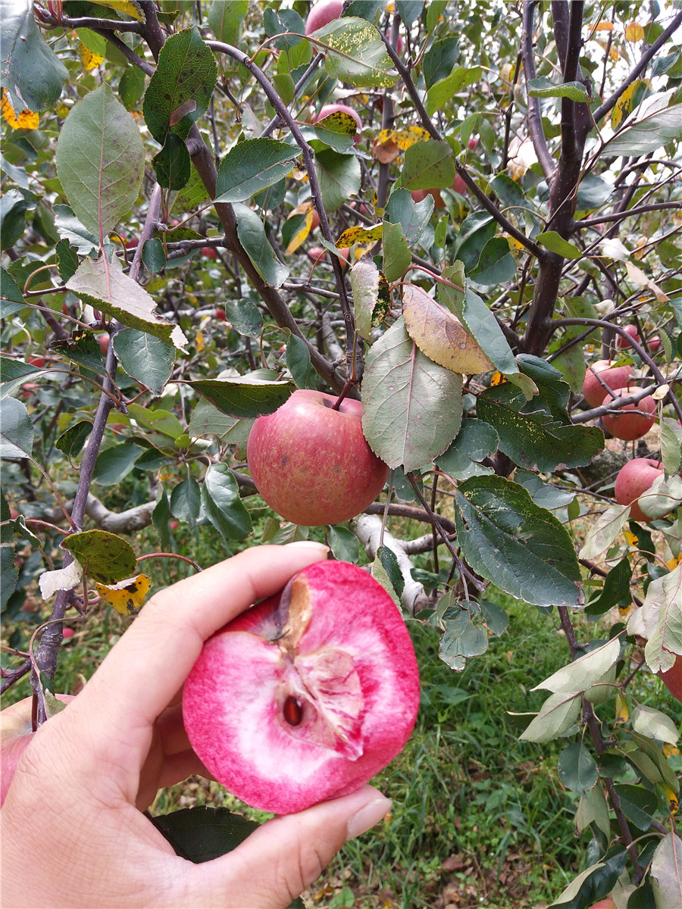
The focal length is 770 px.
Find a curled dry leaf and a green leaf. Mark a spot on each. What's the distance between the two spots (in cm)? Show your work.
Curled dry leaf: pixel (441, 333), depth ~ 41.1 cm
Green leaf: pixel (408, 401), depth ~ 41.4 cm
Gap in the image plane ~ 4.0 cm
Depth gap = 41.4 - 41.1 = 0.3 cm
Straight-line distance = sqrt(gap in the image plane**2 + depth gap**2) = sqrt(4.0**2 + 0.3**2) = 4.0 cm
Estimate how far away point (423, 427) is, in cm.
41.0
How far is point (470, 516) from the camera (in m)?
0.463
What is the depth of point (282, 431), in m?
0.466
